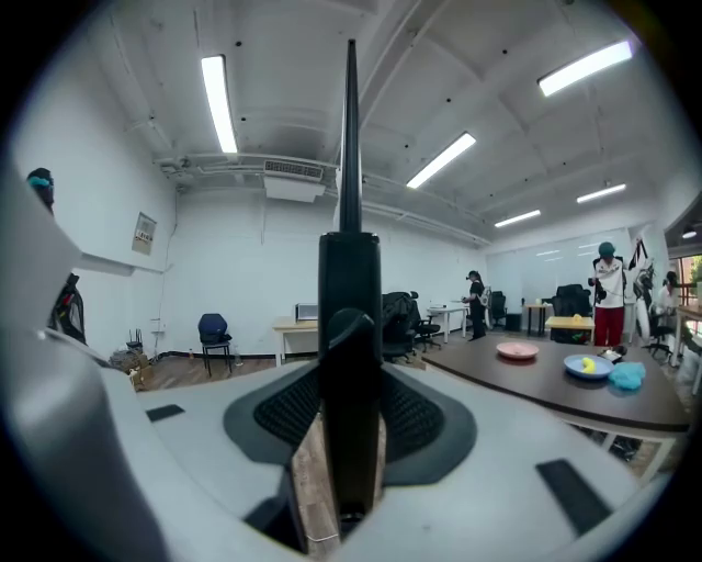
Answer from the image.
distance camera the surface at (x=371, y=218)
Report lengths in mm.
3341 millimetres
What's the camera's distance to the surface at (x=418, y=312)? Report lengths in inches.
128.1 inches
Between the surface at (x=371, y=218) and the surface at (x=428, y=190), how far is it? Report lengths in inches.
68.0 inches
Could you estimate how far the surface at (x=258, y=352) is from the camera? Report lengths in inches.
96.7 inches
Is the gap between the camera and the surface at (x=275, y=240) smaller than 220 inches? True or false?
true
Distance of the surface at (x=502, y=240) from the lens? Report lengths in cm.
403.8 centimetres
